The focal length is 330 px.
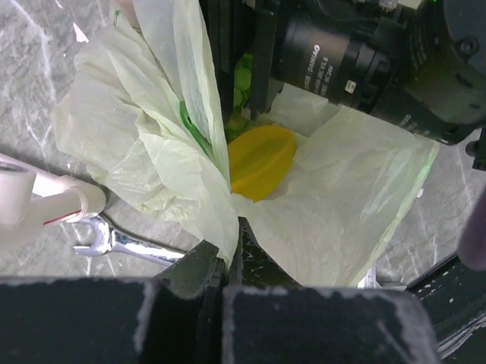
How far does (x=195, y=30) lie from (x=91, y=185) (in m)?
0.24

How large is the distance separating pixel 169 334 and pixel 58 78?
1.241ft

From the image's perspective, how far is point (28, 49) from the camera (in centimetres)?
34.5

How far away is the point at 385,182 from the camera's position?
25.9cm

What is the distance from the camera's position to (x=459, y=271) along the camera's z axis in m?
0.33

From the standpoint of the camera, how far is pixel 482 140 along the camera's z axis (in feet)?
0.58

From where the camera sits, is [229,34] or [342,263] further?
[342,263]

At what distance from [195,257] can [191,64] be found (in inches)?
3.50

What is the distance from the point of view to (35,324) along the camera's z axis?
1.23 inches

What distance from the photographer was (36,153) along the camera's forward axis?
0.35m

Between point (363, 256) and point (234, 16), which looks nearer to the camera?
point (234, 16)

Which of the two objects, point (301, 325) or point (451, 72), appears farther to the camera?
point (451, 72)

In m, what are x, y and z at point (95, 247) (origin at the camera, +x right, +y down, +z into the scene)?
(-0.158, 0.070, 0.351)

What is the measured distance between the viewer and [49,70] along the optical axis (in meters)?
0.34

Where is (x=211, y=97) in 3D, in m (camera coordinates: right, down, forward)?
(-0.013, -0.036, 0.141)

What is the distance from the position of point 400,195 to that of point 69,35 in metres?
0.36

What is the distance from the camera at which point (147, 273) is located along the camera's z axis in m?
0.35

